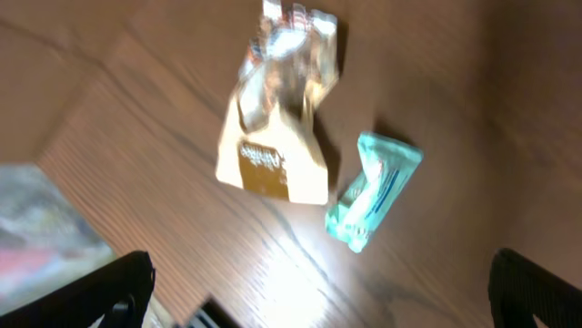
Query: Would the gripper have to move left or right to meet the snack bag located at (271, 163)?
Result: Left
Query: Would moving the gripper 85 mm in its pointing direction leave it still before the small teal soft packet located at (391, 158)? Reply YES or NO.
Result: YES
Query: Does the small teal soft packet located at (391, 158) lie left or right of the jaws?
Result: Right
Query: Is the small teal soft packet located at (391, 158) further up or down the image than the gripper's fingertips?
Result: Up
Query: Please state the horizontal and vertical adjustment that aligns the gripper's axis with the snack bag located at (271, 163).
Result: Left 0.024 m; down 0.073 m
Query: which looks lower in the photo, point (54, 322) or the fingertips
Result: Point (54, 322)
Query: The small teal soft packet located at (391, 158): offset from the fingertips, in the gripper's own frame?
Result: Right 0.102 m; down 0.056 m; forward 0.204 m
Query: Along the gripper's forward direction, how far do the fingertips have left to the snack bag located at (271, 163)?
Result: 0.227 m
